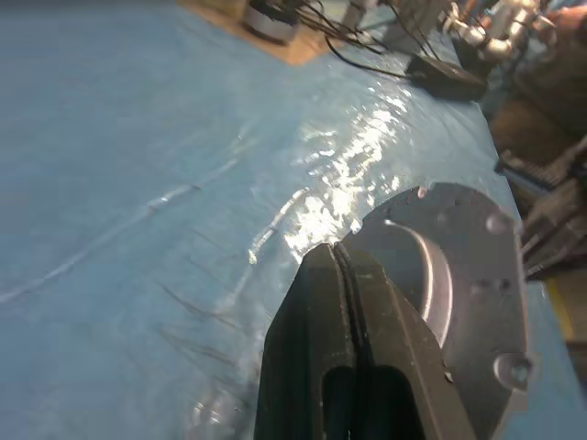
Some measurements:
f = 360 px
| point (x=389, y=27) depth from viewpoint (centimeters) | 84.2 |
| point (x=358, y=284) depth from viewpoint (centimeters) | 7.4 |
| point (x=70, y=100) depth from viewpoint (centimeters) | 26.2 |
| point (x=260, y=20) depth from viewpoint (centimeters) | 53.5 |
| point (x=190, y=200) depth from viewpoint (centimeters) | 22.9 |
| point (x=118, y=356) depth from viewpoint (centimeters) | 14.5 |
